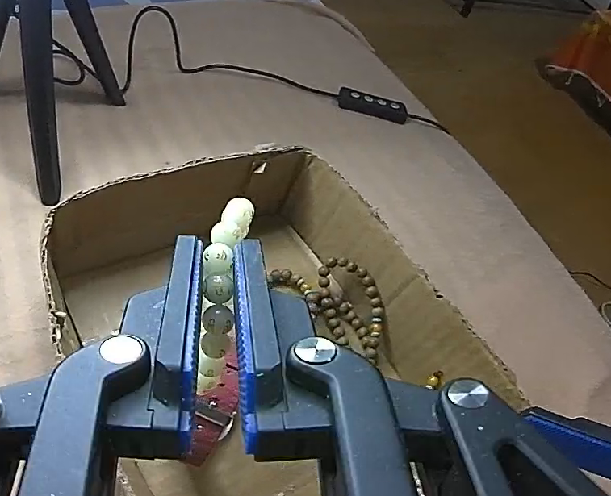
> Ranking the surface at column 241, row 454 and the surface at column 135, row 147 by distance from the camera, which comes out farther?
The more distant is the surface at column 135, row 147.
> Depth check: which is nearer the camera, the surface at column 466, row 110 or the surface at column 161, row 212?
The closer one is the surface at column 161, row 212.
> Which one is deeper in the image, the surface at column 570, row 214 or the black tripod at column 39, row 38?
Farther: the surface at column 570, row 214
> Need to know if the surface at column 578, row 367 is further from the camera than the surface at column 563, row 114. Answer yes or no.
No.
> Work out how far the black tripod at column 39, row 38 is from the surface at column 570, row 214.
It comes to 1145 mm.
